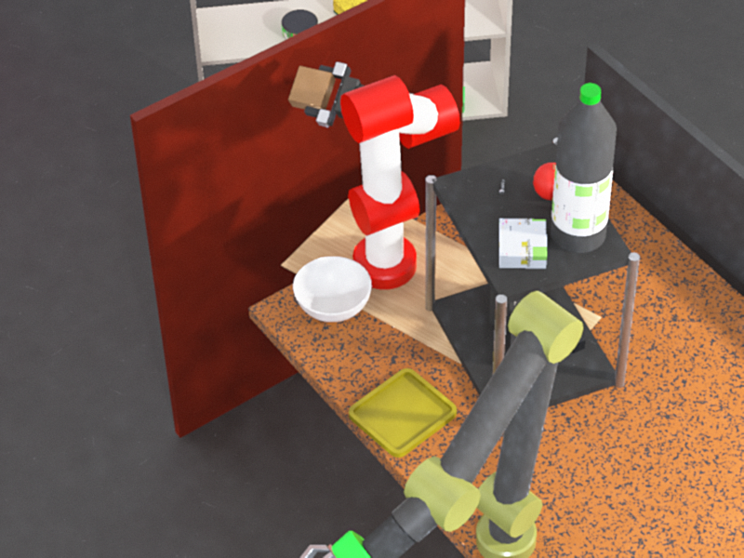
1. What distance separates the bottle @ [583, 174] from the camera?
about 10.3 ft
2. What distance separates the tray @ [403, 412] from the camera?
about 11.4 ft
3. What distance separates the box @ [312, 88] from the camera?
about 12.1 ft
4. What distance separates the bowl @ [332, 288] from the camera?
about 12.0 ft
